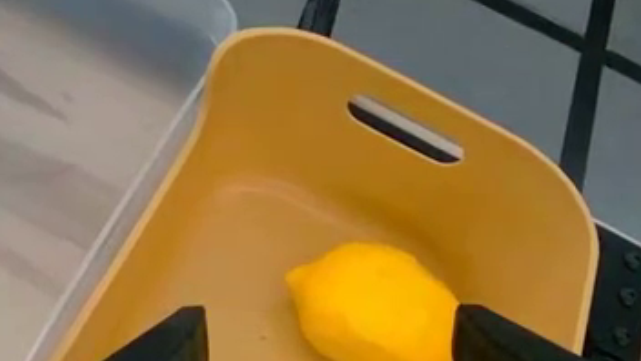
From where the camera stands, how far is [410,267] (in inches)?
8.61

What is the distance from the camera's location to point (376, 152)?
0.779 feet

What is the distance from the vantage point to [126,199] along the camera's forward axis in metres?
0.228

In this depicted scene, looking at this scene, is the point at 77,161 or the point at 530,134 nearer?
the point at 77,161

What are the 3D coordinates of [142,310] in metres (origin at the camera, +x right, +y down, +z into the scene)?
(-0.068, 0.050, 0.218)

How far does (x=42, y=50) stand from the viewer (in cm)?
26.6

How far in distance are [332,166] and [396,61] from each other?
1324 millimetres

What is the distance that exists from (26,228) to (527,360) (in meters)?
0.204

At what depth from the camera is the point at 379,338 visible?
0.205m

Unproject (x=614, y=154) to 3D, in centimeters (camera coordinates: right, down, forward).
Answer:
(76.0, -6.5, 159.6)

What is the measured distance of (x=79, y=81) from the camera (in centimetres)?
26.5

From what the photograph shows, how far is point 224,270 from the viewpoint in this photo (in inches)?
9.31

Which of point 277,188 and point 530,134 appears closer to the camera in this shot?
point 277,188

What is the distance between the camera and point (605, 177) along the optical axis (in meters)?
1.543

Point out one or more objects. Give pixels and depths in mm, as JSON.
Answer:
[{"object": "lemon", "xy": [376, 319], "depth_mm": 206}]

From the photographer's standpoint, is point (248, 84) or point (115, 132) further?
point (115, 132)

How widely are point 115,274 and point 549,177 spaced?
0.495ft

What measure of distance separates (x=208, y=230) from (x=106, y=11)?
10.7cm
